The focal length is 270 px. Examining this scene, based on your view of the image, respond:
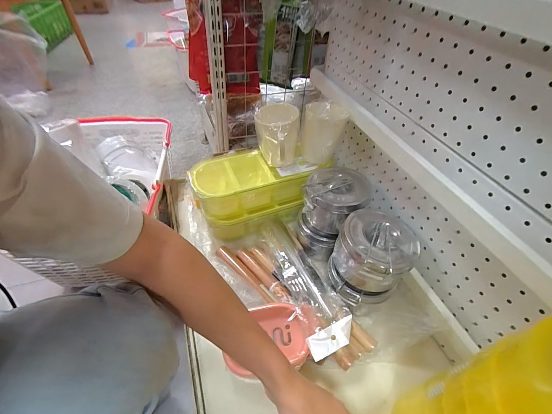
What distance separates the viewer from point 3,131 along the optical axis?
0.618 feet

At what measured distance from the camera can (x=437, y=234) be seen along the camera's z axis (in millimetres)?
433

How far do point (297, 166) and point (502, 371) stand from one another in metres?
0.442

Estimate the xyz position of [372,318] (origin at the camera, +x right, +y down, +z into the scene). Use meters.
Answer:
(0.178, 0.205, 0.502)

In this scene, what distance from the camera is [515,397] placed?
0.708 ft

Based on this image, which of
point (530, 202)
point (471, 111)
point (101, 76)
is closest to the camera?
point (530, 202)

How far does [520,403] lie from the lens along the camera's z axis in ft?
0.697

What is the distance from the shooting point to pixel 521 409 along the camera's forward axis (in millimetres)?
212

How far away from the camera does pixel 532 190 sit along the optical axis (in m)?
0.301

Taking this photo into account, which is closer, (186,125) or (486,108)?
(486,108)

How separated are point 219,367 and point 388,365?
0.282 m

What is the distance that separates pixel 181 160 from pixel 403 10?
841mm

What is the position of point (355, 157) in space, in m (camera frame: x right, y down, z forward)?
(0.178, -0.111, 0.611)

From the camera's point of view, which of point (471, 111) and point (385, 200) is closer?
point (471, 111)

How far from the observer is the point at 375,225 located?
0.454 meters

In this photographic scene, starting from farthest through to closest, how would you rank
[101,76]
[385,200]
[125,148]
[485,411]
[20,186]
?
[101,76]
[125,148]
[385,200]
[485,411]
[20,186]

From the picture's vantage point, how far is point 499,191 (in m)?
0.332

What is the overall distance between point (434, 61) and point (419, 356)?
465 millimetres

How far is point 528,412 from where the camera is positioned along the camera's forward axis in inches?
8.16

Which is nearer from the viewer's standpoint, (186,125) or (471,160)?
(471,160)

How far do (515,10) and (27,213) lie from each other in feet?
1.558

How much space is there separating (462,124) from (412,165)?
82 millimetres

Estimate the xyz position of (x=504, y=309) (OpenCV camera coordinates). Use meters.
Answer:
(0.300, 0.135, 0.358)
